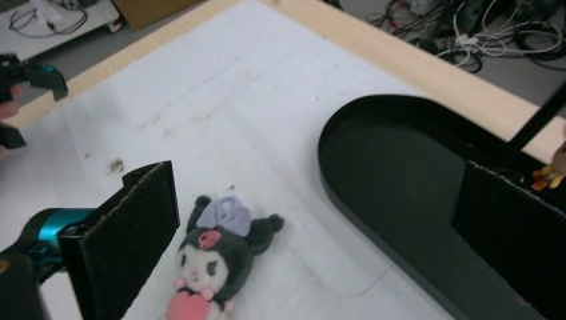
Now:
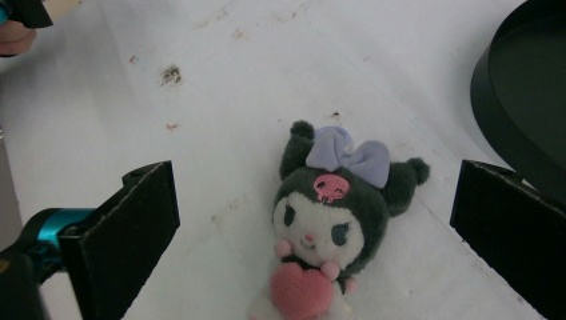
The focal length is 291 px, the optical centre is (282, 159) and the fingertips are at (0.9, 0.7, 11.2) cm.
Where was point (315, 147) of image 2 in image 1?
[203, 214]
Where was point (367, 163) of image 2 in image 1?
[234, 221]
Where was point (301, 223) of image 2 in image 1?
[188, 264]
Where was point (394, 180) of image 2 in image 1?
[254, 230]
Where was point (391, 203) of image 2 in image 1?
[252, 245]
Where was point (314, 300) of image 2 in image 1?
[193, 314]
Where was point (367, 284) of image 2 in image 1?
[248, 305]
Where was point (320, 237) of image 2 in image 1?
[199, 272]
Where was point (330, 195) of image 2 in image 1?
[207, 244]
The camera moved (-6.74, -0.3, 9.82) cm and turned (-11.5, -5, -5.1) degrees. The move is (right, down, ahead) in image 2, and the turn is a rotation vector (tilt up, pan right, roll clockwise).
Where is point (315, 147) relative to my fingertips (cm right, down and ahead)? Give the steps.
Same point in image 1: (203, 214)
Lens distortion: small
Without the rotation = (203, 214) rotated by (11.5, 5, 5.1) degrees = (229, 149)
Disparity in x = 229 - 315 = -86 px
Pixels from centre = 229 - 282 = -53 px
Depth = (focal length * move right - pixels from centre * move ahead) / disparity = (291 * (-6.74) - (-53) * 9.82) / (-86) = (-1961.34 - (-520.46)) / (-86) = -1440.88 / (-86) = 16.8 cm
Right of the camera = (x - centre x) * depth / focal length = (315 - 282) * 16.8 / 291 = 1.9 cm
Down from the camera = (y - centre y) * depth / focal length = (147 - 159) * 16.8 / 291 = -0.7 cm
From the fingertips = (right, down, depth) - fingertips = (1.9, -0.7, 16.8) - (0.9, 0.7, 11.2) = (1.0, -1.4, 5.6) cm
Between the fingers? no
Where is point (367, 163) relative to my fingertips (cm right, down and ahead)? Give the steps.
Same point in image 1: (234, 221)
Lens distortion: small
Without the rotation = (234, 221) rotated by (11.5, 5, 5.1) degrees = (258, 158)
Disparity in x = 258 - 367 = -109 px
Pixels from centre = 258 - 282 = -24 px
Depth = (focal length * move right - pixels from centre * move ahead) / disparity = (291 * (-6.74) - (-24) * 9.82) / (-109) = (-1961.34 - (-235.68)) / (-109) = -1725.66 / (-109) = 15.8 cm
Right of the camera = (x - centre x) * depth / focal length = (367 - 282) * 15.8 / 291 = 4.6 cm
Down from the camera = (y - centre y) * depth / focal length = (163 - 159) * 15.8 / 291 = 0.2 cm
From the fingertips = (right, down, depth) - fingertips = (4.6, 0.2, 15.8) - (0.9, 0.7, 11.2) = (3.7, -0.5, 4.6) cm
Between the fingers? no
